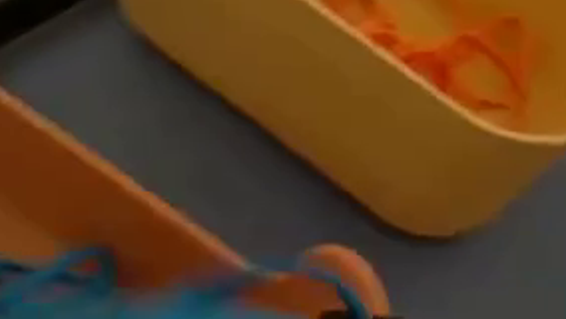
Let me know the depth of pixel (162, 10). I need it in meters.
0.26 m
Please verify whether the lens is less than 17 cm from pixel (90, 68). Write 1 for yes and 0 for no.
0
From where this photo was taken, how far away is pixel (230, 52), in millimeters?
242 mm
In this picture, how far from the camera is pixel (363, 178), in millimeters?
233 mm
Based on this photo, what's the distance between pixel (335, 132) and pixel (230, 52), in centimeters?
5 cm
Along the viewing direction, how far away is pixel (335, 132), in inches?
9 in
